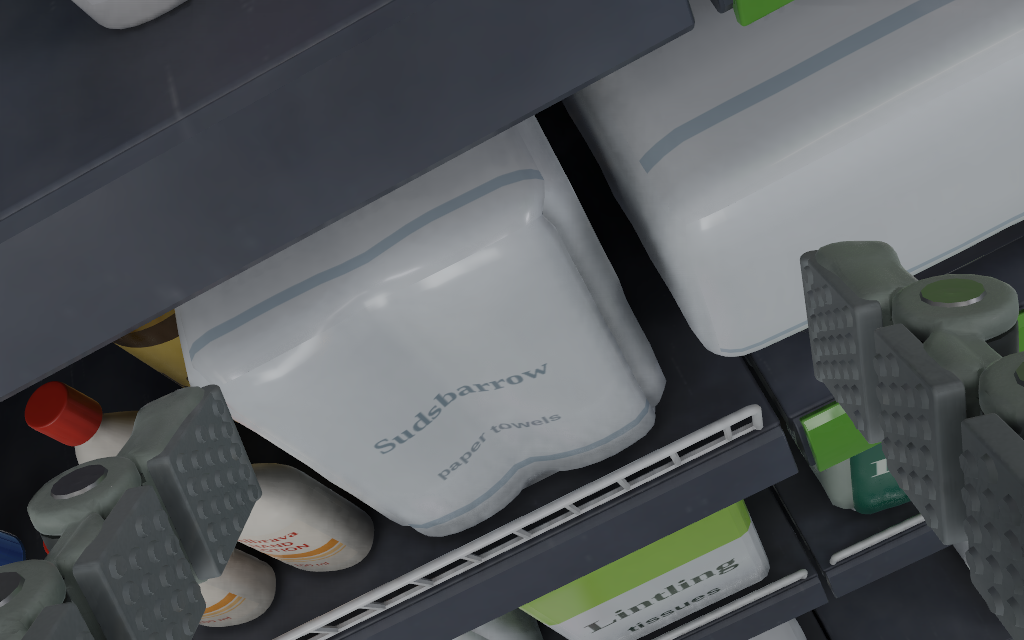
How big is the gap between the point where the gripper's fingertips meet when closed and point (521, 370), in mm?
213

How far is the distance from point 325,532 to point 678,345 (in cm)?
19.8

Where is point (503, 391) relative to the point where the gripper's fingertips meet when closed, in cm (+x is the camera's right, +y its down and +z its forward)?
(-0.4, 1.5, 22.5)

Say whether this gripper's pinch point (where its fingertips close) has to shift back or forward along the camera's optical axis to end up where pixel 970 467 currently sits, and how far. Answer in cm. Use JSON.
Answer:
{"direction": "back", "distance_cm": 5.1}

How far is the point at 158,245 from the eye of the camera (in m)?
0.214

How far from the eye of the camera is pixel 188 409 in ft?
0.489

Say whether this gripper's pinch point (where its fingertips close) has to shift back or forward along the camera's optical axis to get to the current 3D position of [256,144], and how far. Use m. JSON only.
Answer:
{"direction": "forward", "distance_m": 0.055}

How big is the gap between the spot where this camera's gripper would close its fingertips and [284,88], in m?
0.092

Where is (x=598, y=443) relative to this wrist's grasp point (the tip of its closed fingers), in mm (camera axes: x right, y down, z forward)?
(39, 43, 286)

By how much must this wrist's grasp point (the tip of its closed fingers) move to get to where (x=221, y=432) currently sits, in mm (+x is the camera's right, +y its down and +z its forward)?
(-48, 5, 6)

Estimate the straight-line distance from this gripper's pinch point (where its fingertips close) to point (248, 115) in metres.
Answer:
0.094

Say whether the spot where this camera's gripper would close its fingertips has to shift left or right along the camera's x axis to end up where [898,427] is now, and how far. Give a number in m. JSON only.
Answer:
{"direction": "right", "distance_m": 0.047}

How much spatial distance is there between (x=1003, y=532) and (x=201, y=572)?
4.31 inches

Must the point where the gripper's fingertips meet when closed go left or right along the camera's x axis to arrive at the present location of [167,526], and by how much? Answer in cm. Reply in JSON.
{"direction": "left", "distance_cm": 4.9}

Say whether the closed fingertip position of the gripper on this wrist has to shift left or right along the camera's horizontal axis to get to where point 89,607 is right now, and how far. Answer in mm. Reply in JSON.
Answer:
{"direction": "left", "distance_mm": 54}

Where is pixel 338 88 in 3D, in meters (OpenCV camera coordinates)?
(-0.037, -0.049, 0.201)

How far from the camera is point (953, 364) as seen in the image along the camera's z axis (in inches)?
4.26

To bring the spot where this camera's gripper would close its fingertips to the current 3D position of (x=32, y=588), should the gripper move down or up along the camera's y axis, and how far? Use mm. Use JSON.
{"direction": "down", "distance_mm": 18}

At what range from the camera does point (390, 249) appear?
31.2 cm

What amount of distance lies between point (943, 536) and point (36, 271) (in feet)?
0.618
